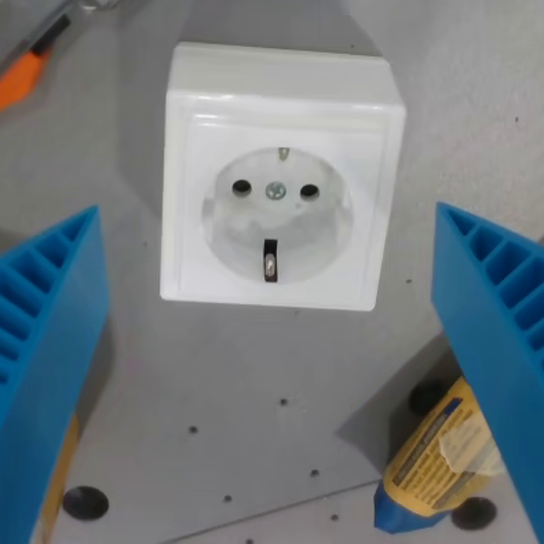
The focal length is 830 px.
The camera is 25 cm above the tabletop.
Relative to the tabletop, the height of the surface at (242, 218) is 3 cm.
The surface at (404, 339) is 0 cm above the tabletop.
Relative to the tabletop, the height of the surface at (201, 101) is 5 cm.
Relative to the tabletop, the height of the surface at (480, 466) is 3 cm.
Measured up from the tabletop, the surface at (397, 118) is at 5 cm.
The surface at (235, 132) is 5 cm above the tabletop.
